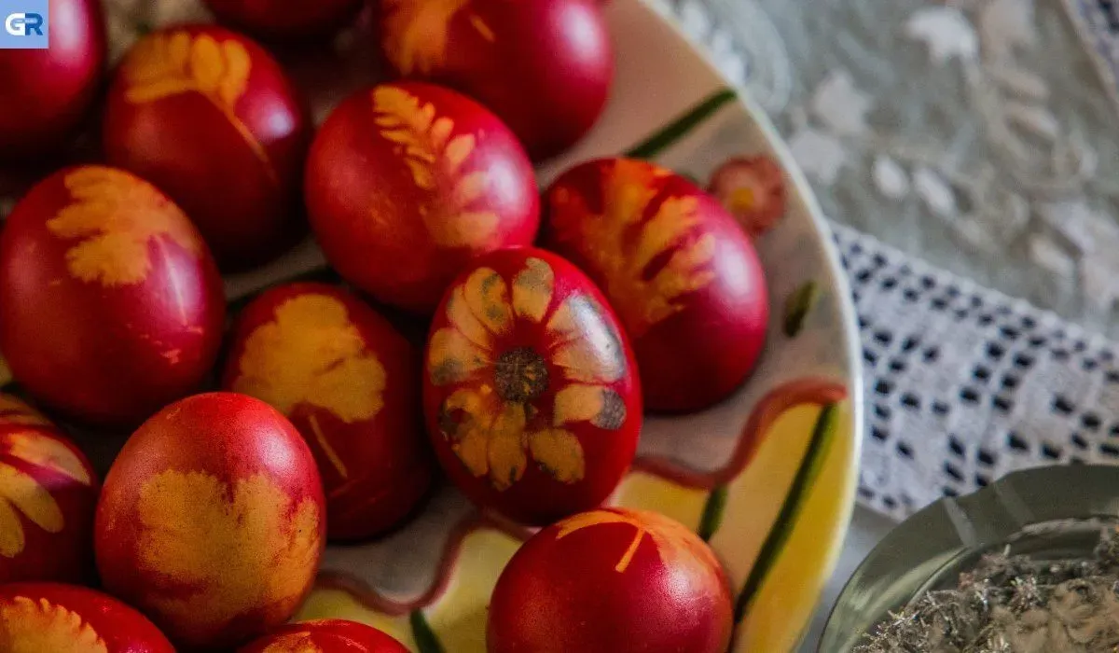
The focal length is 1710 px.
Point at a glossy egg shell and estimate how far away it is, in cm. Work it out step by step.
Location: (530, 386)
Edge pixels: (504, 250), (554, 519)
Size in the image = √((554 − 504)² + (519 − 250)²) = 274 px
Real size ≈ 5.5 cm
Depth = focal length × real size / size in the image = 1710 × 5.5 / 274 = 34.3 cm
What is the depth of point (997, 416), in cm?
43.0
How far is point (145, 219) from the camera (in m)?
0.352
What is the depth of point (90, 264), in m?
0.342
